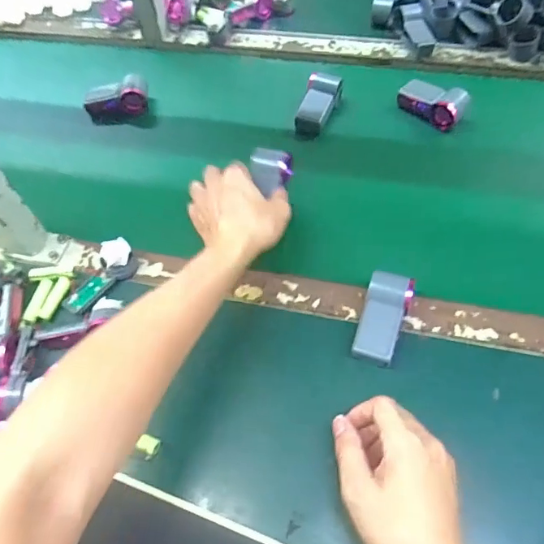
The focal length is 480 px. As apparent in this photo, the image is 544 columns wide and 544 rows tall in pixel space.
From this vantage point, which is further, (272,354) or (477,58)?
(477,58)

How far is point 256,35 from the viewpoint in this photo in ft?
2.632

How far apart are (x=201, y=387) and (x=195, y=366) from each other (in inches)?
0.88

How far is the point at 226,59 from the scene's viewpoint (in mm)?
800

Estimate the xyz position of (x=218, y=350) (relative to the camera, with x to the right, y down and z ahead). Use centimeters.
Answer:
(-5.4, 8.0, 49.5)

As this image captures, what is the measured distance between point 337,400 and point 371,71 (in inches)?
20.46

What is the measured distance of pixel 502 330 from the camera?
1.611ft

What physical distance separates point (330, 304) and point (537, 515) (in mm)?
261

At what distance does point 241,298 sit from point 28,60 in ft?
2.175

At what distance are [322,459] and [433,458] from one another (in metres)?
0.117

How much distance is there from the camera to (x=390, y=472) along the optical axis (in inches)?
14.03

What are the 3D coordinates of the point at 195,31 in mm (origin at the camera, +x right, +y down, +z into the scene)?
(-130, -407, 820)

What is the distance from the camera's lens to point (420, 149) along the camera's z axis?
661mm

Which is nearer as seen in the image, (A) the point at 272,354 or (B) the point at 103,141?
(A) the point at 272,354

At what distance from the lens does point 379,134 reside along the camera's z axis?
0.672 m

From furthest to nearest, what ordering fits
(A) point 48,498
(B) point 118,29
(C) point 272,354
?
1. (B) point 118,29
2. (C) point 272,354
3. (A) point 48,498

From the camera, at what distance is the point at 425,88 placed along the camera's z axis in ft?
2.220

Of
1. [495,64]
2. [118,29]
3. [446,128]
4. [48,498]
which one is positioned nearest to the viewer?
[48,498]

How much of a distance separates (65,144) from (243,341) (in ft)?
1.411

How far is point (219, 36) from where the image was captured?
2.635ft

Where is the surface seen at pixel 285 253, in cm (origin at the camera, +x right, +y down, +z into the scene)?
(1.9, -2.5, 67.2)

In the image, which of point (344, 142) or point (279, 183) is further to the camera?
point (344, 142)

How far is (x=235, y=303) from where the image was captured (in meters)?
0.514
